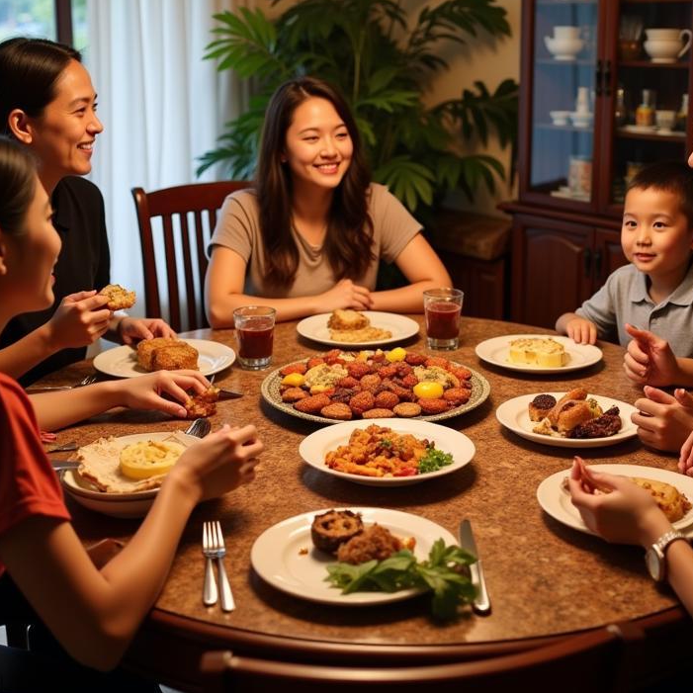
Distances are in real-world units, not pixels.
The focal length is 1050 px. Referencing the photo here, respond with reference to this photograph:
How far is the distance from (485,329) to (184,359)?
76 centimetres

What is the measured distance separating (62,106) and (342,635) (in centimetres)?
147

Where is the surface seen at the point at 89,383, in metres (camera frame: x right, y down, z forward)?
(-0.53, 0.07, 2.20)

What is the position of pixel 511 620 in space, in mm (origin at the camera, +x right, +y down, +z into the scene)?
(199, 329, 1268)

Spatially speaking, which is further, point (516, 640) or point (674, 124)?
point (674, 124)

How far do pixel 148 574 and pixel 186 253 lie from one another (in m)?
1.94

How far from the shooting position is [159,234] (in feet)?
17.4

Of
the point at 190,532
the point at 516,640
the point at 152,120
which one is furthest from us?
the point at 152,120

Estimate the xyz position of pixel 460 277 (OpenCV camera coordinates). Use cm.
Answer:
(52, -32, 475)

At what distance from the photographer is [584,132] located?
4.06 metres

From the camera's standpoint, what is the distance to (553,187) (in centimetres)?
423

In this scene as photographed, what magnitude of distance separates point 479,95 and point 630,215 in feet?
8.50

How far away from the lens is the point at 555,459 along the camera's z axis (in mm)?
1753

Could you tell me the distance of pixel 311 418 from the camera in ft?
6.08

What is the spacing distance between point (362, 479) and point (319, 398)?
35cm

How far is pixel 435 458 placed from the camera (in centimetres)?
164

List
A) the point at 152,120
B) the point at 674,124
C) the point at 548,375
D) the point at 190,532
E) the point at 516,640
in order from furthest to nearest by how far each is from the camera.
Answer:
the point at 152,120 > the point at 674,124 > the point at 548,375 > the point at 190,532 > the point at 516,640

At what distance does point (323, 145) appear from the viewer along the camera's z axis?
2.83 metres

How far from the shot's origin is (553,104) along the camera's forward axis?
165 inches

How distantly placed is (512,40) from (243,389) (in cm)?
310

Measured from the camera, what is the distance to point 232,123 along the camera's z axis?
179 inches

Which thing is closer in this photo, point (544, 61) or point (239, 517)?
point (239, 517)
